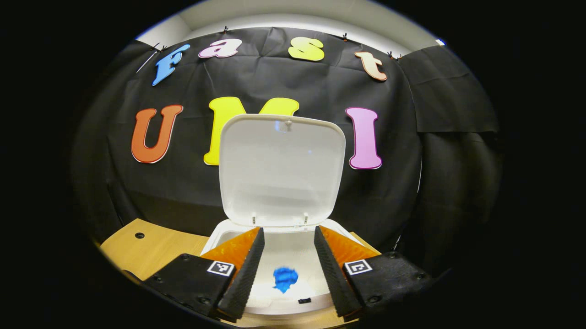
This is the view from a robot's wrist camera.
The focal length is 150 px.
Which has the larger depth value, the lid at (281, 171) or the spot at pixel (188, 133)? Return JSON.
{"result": "spot at pixel (188, 133)"}
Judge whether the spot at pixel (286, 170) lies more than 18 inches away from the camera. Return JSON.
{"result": false}
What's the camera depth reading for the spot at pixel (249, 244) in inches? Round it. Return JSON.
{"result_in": 4}
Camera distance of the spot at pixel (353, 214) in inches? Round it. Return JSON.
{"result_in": 22}
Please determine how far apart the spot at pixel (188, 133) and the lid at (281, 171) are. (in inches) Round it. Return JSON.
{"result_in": 18}
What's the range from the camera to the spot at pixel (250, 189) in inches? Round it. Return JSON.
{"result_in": 8}
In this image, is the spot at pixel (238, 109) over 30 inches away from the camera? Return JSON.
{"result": false}
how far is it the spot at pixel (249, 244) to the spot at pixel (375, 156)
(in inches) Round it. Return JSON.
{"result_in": 24}
